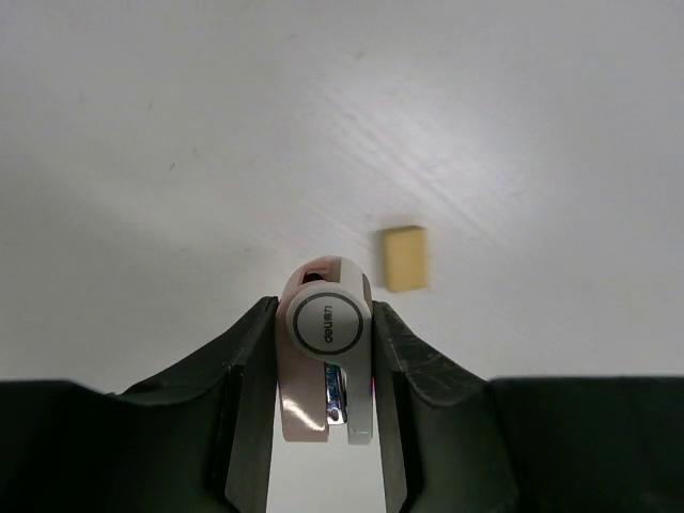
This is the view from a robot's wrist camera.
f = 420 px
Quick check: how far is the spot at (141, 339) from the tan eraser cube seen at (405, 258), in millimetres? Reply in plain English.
Roughly 137 millimeters.
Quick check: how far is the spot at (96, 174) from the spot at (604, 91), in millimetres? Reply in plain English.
Roughly 266 millimeters.
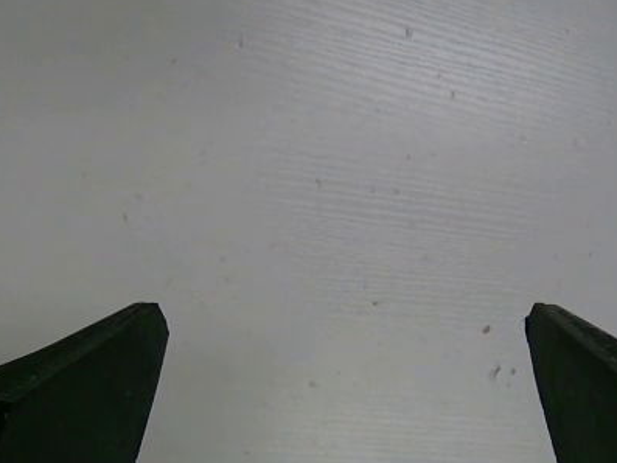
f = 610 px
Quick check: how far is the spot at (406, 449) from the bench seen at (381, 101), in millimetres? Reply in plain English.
Roughly 198 millimeters.
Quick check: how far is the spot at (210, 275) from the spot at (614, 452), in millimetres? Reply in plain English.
Roughly 246 millimeters.
